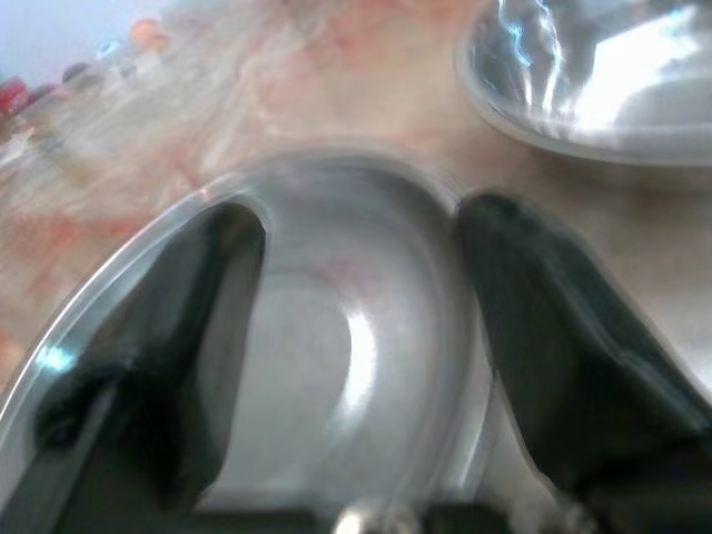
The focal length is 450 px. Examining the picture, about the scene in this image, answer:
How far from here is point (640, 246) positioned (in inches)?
5.11

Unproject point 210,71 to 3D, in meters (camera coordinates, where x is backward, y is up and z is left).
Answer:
(-0.449, 0.190, 0.145)

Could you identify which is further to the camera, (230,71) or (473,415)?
(230,71)

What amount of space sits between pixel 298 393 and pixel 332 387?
0.012 metres

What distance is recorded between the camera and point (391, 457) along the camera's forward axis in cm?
11.9

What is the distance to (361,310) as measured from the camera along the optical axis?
6.26 inches

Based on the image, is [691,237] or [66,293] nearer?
[691,237]

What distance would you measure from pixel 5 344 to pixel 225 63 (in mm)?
322

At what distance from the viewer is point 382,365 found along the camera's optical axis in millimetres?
143

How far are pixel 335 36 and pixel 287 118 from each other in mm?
122

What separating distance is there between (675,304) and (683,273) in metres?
0.011

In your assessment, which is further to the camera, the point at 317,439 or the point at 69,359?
the point at 69,359

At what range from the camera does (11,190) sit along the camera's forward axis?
1.498 feet

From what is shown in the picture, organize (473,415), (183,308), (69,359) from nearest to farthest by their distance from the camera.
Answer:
(183,308) → (473,415) → (69,359)

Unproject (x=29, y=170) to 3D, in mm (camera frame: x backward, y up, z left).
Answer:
(-481, 97, 350)

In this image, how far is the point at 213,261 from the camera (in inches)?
2.77

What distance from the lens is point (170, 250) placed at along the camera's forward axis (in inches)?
2.90

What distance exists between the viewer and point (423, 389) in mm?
129

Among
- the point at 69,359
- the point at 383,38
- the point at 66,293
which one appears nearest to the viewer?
the point at 69,359

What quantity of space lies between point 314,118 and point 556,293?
0.849 feet

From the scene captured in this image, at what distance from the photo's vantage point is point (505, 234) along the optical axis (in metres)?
0.074

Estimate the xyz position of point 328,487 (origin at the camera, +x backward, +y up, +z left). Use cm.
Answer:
(-12.2, -6.2, 0.7)
